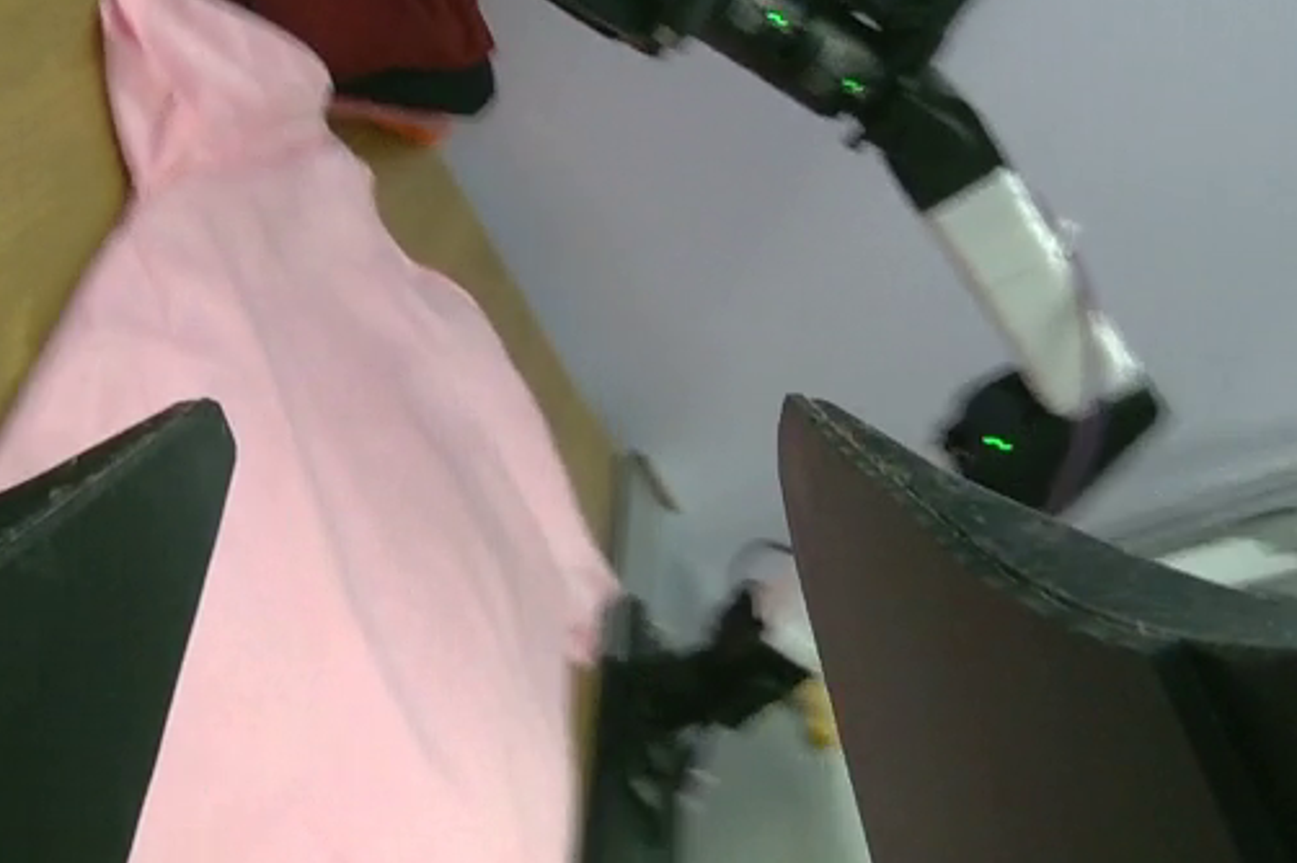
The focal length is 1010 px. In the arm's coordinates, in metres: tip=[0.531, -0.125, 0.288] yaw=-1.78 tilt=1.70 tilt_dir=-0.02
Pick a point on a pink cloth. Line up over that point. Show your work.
Pink cloth: pixel (365, 748)
Going straight down, the gripper lands: left of the image
Offset right in the image ≈ 0.245 m
Offset up in the image ≈ 0.143 m
Image right, in the arm's axes = (cos(yaw), sin(yaw)) = (cos(-1.78), sin(-1.78)) = (-0.208, -0.978)
Image up, in the arm's axes = (-sin(yaw), cos(yaw)) = (0.978, -0.208)
Move = offset right × image right + offset up × image up = 0.245 × (-0.208, -0.978) + 0.143 × (0.978, -0.208) = (0.089, -0.269) m
New position = tip + move = (0.531, -0.125) + (0.089, -0.269) = (0.620, -0.394) m
Distance to move = √(0.089² + (-0.269)²) = 0.283 m
Lined up before the move (within 0.02 m)? 0.283 ≥ 0.02, so no
